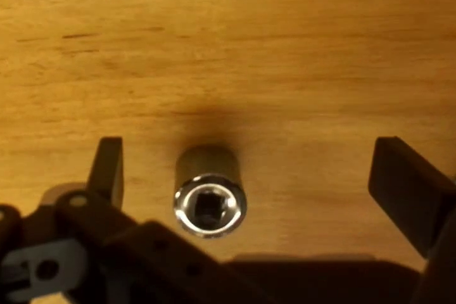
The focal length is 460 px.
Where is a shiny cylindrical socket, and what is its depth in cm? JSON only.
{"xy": [209, 194], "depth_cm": 16.8}
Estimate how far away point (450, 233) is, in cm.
9.5
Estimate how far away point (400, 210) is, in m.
0.14
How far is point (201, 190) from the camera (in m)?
0.17
